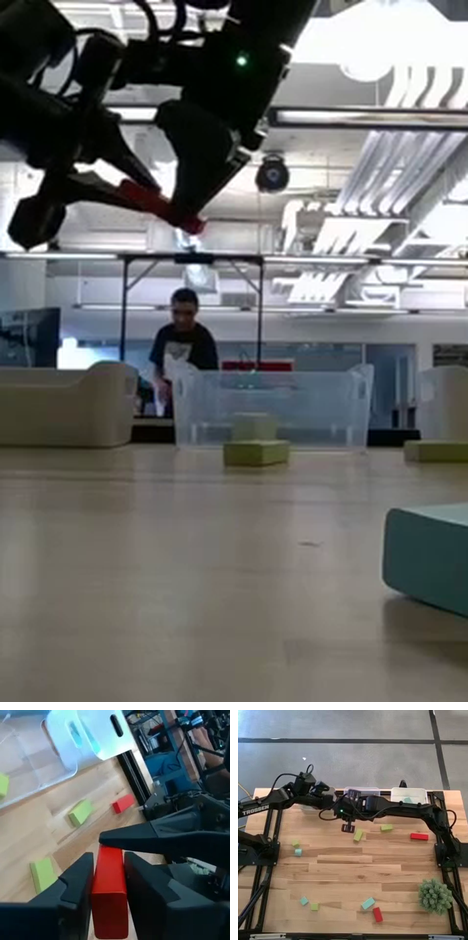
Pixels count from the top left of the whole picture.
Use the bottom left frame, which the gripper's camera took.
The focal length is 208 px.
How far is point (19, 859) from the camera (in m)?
0.299
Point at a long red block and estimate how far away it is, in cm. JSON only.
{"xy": [109, 892], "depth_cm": 7.9}
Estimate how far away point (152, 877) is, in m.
0.077
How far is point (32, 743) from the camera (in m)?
0.370
